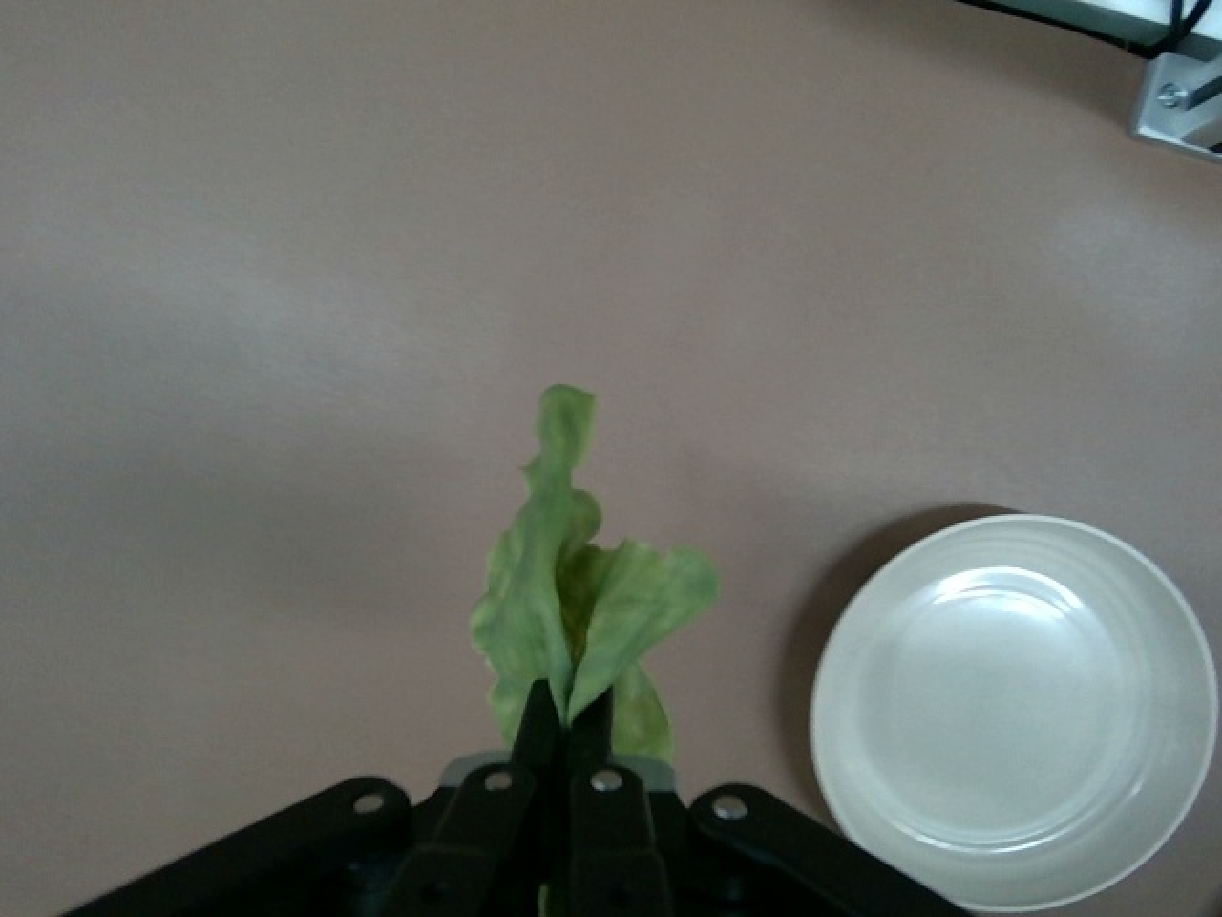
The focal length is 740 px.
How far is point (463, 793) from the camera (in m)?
0.114
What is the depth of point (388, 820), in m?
0.108
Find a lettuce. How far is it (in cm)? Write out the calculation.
Position in the image: (569, 612)
Edge pixels: (492, 551), (700, 610)
Apparent span = sqrt((700 - 492)^2 + (610 - 551)^2) = 216 px
Real span: about 4.6 cm
Distance from the camera = focal length * real span / apparent span = 740 * 4.6 / 216 = 15.8 cm
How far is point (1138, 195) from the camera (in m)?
0.369
